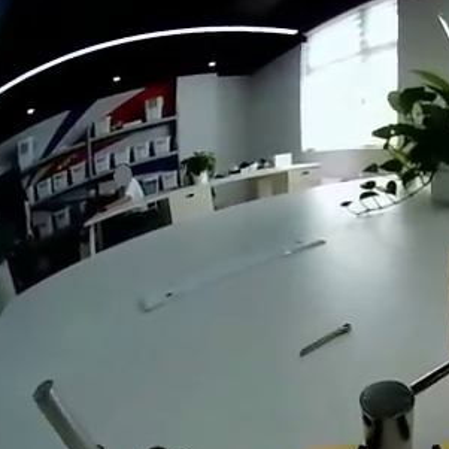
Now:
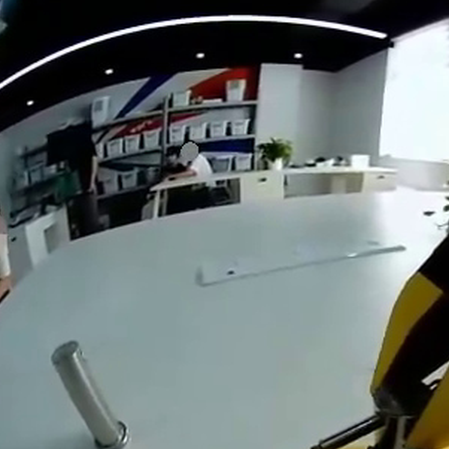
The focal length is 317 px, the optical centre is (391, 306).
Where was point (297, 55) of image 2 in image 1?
[211, 64]
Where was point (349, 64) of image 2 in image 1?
[264, 65]
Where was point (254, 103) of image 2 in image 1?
[173, 119]
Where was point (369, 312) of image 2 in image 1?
[298, 305]
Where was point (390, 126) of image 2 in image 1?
[309, 121]
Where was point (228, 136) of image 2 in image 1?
[152, 156]
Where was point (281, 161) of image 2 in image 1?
[206, 174]
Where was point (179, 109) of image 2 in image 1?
[102, 137]
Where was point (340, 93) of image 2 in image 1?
[257, 95]
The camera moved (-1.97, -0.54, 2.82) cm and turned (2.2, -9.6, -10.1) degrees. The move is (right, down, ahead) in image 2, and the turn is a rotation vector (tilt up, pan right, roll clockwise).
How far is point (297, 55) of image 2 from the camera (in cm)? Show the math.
Same point in image 1: (211, 64)
Lens distortion: too large to triangulate
Estimated depth ≈ 395.2 cm
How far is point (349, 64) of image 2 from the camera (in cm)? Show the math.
Same point in image 1: (264, 65)
Lens distortion: too large to triangulate
Estimated depth ≈ 416.6 cm
